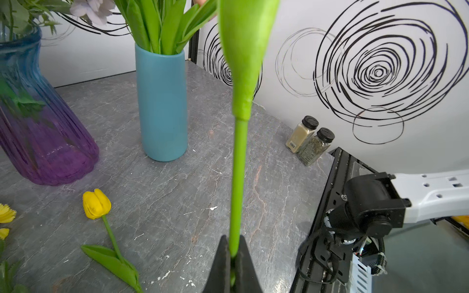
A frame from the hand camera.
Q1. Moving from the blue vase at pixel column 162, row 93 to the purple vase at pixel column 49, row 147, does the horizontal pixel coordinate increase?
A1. no

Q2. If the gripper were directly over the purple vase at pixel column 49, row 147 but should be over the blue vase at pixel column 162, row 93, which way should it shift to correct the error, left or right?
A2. right

